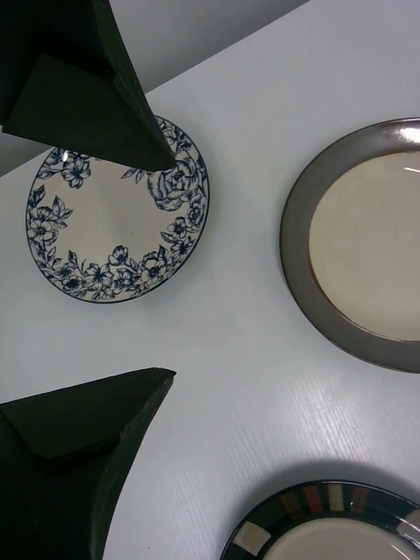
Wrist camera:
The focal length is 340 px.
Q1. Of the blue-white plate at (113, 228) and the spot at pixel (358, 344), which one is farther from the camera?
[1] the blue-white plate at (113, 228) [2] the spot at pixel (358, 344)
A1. [1] the blue-white plate at (113, 228)

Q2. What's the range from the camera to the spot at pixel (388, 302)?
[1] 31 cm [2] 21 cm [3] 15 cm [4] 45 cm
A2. [1] 31 cm

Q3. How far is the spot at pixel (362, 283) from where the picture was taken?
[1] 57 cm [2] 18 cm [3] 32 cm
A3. [3] 32 cm

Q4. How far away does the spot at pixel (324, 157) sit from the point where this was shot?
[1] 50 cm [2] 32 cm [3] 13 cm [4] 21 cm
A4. [2] 32 cm

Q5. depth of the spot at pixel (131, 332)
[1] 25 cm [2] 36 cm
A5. [2] 36 cm

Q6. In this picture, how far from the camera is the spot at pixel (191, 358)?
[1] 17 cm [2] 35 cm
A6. [2] 35 cm

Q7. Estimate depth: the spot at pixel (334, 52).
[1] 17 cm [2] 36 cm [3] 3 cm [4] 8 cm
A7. [2] 36 cm

